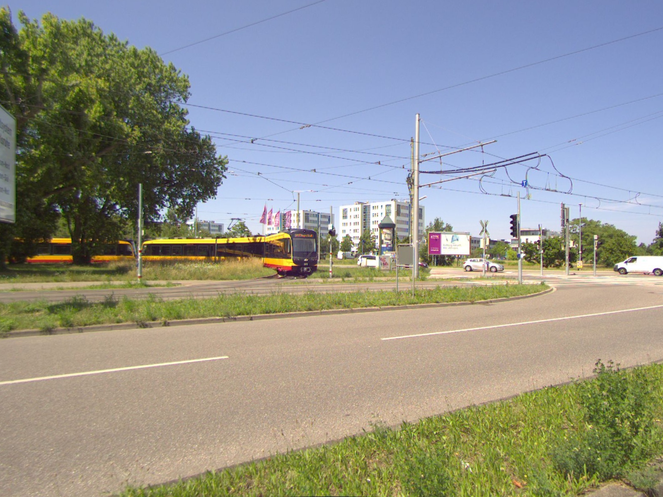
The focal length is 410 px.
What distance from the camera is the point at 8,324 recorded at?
7861 mm

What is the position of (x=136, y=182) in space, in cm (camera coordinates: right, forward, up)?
(-1622, 3404, 525)

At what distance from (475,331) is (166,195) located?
34.7 m

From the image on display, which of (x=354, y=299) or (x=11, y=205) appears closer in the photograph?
(x=11, y=205)

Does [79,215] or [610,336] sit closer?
[610,336]

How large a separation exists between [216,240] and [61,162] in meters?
26.9

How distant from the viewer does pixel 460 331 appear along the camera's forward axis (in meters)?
8.11

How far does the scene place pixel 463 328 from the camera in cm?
861

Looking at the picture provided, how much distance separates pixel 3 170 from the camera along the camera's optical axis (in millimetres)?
9274

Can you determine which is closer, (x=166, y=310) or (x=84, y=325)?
(x=84, y=325)

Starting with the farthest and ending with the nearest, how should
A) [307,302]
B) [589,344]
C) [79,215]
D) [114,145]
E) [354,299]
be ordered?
[79,215]
[114,145]
[354,299]
[307,302]
[589,344]

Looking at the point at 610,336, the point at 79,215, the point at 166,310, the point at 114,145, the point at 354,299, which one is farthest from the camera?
the point at 79,215

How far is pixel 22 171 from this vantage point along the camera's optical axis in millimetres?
22411

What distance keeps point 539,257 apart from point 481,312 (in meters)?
70.1

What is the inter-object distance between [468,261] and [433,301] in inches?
1381

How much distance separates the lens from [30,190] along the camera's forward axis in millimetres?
23380

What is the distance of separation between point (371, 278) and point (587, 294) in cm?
1065

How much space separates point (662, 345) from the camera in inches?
265

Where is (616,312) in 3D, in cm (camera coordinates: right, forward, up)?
(771, 1101, -165)

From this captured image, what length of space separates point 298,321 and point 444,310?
4572mm

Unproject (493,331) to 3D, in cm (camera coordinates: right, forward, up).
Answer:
(319, 802, -158)

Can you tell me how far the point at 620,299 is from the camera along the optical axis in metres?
14.0

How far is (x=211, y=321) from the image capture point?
9.34 metres
